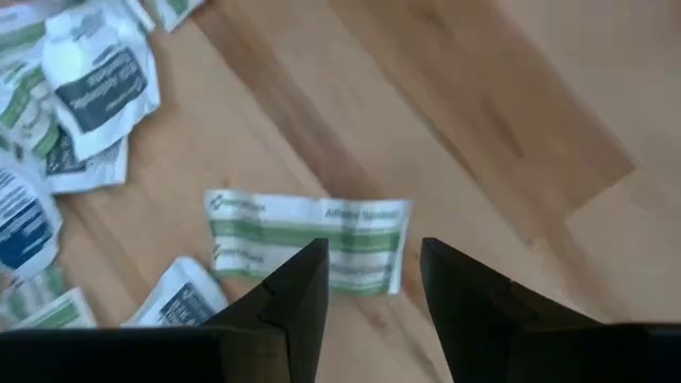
Input: Would a rule saying the gripper must be to the right of the green-and-white packet at (67,313), in the camera's view, be satisfied?
Output: yes
Input: In the camera image, with column numbers increasing rightward, does the green-and-white packet at (67,313) have a smaller or larger column number than the gripper?
Output: smaller
Input: Pushing a blind up over this picture from the bottom, which disappears first: the long green-striped strip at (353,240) or the green-and-white packet at (67,313)?
Output: the green-and-white packet
